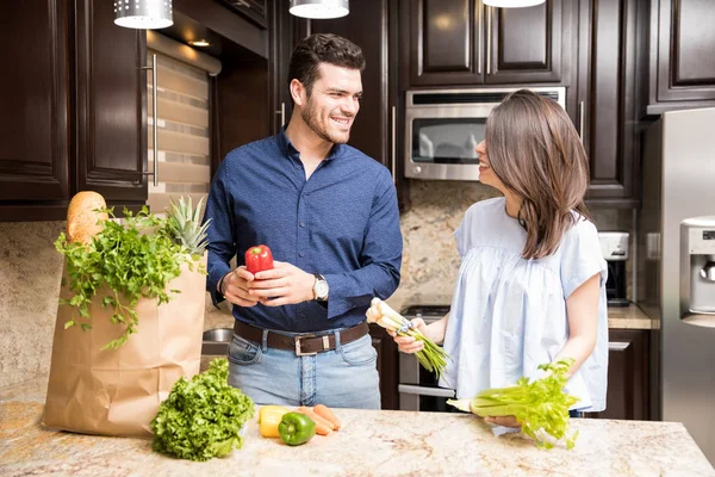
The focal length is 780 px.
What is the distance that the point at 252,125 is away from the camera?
3.89 metres

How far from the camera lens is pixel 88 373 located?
1.54 meters

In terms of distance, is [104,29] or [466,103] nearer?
[104,29]

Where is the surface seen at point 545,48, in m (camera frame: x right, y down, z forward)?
(0.89, -0.90, 3.68)

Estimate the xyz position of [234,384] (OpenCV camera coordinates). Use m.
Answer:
(-0.36, 0.42, 2.26)

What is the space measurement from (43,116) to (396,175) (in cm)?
210

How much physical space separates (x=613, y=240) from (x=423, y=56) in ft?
4.24

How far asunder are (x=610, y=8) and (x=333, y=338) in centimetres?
233

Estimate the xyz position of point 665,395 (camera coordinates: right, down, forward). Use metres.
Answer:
(1.31, 0.67, 3.32)

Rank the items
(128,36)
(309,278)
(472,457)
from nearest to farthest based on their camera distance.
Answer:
(472,457)
(309,278)
(128,36)

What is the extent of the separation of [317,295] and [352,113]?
22.9 inches

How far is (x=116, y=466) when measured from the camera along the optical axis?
1438 millimetres

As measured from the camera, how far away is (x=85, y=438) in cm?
159

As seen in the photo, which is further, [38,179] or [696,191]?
[696,191]

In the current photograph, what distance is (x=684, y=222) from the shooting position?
129 inches

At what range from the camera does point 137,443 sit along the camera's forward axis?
157 cm

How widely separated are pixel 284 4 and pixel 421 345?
2.56 m

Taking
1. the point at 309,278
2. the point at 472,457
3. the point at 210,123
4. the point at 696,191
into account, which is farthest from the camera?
the point at 210,123

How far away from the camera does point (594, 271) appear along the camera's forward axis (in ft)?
5.76

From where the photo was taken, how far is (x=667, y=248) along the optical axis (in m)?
3.33

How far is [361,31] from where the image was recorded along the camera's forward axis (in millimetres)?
3836

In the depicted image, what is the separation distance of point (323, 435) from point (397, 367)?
2037 mm

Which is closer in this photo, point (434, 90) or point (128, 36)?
point (128, 36)
